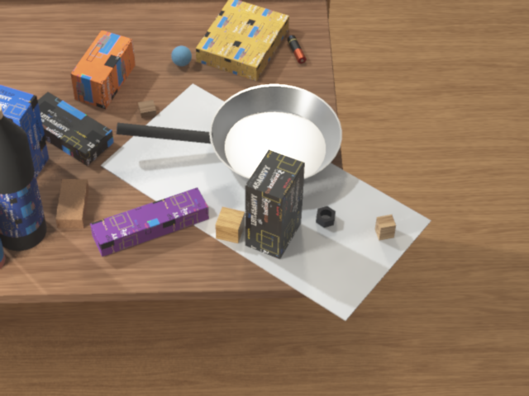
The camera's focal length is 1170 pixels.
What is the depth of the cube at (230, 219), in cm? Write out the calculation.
True size ~ 5.5 cm
Edge pixels: (226, 240), (233, 208)
Size in pixels = sqrt((233 - 226)**2 + (240 - 208)**2) = 33 px
Depth = focal length * true size / size in pixels = 1170 * 5.5 / 33 = 195.0 cm
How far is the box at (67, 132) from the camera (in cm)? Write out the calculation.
True size ~ 7.9 cm
Edge pixels: (58, 148), (81, 112)
Size in pixels = sqrt((81 - 58)**2 + (148 - 112)**2) = 43 px
Depth = focal length * true size / size in pixels = 1170 * 7.9 / 43 = 215.0 cm
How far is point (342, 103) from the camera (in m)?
3.35
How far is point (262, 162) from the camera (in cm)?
192.2
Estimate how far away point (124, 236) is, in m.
1.99
